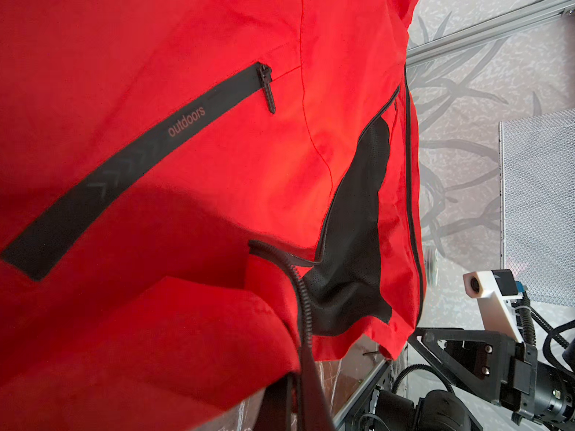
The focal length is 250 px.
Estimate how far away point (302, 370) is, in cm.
7.8
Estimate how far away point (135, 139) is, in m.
0.107
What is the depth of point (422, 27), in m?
0.648
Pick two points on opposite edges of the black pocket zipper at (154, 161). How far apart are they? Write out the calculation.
True size ≈ 15.4 cm
Edges: (11, 264), (271, 78)
Apparent size = sqrt((271 - 11)^2 + (264 - 78)^2) = 320 px
